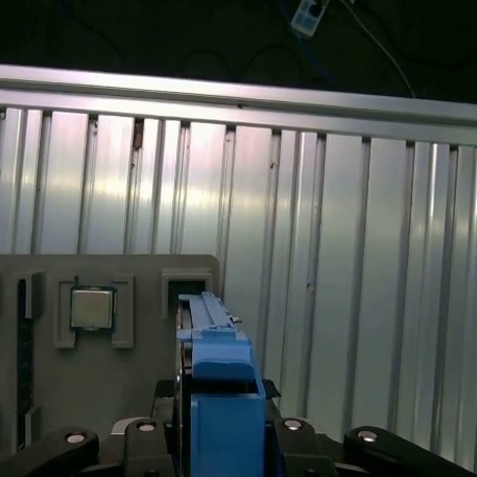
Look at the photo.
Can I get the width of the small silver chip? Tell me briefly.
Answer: Just about 3.2 cm.
